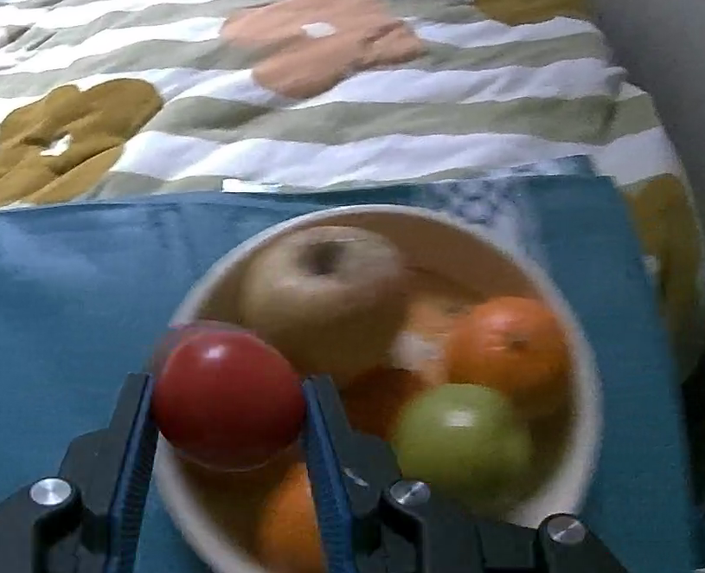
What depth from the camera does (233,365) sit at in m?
0.105

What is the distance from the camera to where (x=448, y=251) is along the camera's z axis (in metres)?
0.278

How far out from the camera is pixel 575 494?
0.658 feet

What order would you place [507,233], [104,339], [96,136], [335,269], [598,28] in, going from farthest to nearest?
[598,28] → [96,136] → [507,233] → [104,339] → [335,269]

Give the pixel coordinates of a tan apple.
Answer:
[323,288]

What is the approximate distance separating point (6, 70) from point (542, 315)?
0.894 m

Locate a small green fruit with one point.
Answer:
(460,440)

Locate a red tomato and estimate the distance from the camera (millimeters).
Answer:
(228,403), 101 millimeters

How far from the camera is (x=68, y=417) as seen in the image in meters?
0.240

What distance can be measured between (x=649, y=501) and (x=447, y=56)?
0.640 meters

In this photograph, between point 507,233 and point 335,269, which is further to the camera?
point 507,233

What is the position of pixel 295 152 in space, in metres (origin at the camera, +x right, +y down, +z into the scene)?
(-0.065, -0.158, 0.612)

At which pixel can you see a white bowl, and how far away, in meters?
(583,428), 0.218 meters

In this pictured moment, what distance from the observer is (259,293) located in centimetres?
21.9

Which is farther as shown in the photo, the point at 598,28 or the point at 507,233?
the point at 598,28

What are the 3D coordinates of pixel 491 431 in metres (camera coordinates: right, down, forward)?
(0.051, 0.051, 0.179)

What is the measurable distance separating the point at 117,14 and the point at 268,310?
0.804 m

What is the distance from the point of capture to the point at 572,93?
636 millimetres

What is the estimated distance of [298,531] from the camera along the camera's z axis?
0.176m

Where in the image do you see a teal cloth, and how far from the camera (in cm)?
(16, 325), 26.5 cm

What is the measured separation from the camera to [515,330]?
217 millimetres

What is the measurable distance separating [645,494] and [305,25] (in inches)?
28.69
